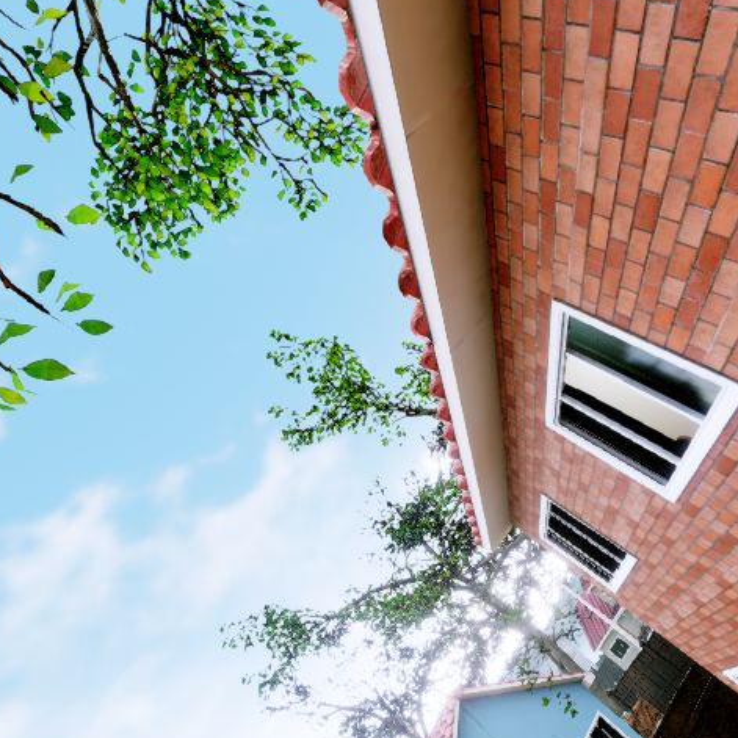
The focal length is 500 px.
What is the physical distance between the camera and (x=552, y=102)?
2.57m

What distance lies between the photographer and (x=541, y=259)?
3.50 meters

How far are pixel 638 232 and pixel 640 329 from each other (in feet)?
2.63

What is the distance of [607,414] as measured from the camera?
4.61 metres

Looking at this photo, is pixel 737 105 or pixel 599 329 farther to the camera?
pixel 599 329

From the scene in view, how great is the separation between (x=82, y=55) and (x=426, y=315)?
14.2 ft

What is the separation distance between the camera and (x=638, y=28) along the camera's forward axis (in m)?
2.03

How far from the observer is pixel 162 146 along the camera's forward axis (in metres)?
5.71

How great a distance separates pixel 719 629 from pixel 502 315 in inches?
195

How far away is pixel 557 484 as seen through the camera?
20.6 ft

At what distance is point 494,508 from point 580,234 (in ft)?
18.4

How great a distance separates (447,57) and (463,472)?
17.1 feet

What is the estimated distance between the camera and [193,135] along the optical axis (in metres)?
7.70

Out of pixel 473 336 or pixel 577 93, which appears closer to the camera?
pixel 577 93

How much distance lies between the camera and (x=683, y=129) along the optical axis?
7.12 ft

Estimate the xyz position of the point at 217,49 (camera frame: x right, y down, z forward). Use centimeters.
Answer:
(-204, -439, 699)

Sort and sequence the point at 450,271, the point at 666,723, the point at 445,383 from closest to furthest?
the point at 450,271 → the point at 445,383 → the point at 666,723

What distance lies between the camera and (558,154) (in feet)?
9.09

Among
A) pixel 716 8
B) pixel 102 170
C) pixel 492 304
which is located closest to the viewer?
pixel 716 8

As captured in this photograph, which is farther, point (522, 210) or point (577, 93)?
point (522, 210)

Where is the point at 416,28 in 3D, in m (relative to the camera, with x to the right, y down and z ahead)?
(0.24, -1.66, 2.40)

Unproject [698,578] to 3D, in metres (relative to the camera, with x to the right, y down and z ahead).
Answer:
(3.66, 2.32, 5.27)

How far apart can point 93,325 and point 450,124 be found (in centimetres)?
221
